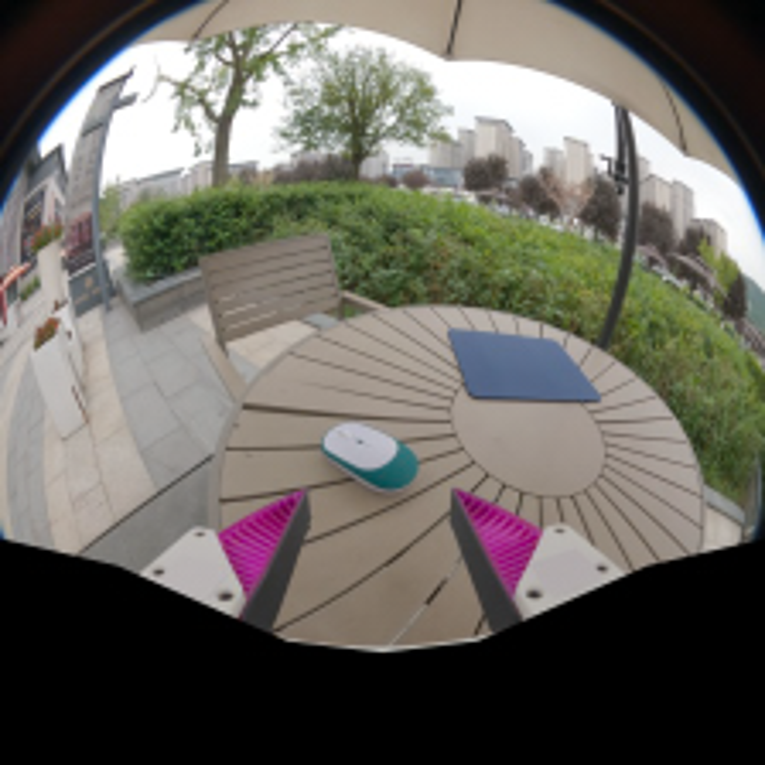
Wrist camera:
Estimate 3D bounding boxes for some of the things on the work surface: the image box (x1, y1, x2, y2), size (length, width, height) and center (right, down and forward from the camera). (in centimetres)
white and teal mouse: [321, 423, 420, 492], [9.2, 5.1, 3.2], [-1.4, 7.6, 28.7] cm

